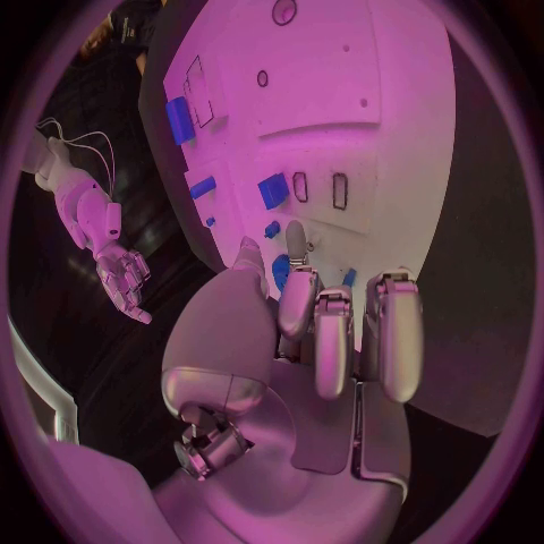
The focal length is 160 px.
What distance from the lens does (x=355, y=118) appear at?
2.83 inches

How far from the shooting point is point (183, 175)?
0.966ft

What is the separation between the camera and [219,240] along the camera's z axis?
12.67 inches

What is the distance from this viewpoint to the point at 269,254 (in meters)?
0.239

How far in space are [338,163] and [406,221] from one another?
0.206 feet

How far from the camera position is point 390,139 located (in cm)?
6.9

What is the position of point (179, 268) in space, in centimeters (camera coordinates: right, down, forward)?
(-72.5, -3.1, 104.1)

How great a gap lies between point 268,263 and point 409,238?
7.87 inches

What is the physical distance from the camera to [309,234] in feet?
0.531

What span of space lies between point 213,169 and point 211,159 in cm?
2.0

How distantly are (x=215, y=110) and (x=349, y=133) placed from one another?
0.139m

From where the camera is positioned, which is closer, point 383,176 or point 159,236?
point 383,176

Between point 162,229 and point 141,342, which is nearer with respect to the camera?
point 141,342

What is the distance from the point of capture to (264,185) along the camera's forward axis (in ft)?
0.405

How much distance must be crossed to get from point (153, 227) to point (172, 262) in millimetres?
269

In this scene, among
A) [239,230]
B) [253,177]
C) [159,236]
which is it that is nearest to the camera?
[253,177]

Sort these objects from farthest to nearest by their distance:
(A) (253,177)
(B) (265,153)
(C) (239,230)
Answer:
(C) (239,230) > (A) (253,177) > (B) (265,153)

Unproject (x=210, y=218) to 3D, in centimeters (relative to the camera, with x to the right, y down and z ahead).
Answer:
(-12.1, -8.2, 26.7)

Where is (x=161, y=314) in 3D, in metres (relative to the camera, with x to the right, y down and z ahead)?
(-0.703, 0.206, 0.788)

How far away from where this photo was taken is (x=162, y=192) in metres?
0.795

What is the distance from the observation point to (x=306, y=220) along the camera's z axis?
0.155m

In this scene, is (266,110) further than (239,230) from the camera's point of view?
No

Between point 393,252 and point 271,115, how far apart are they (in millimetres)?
140
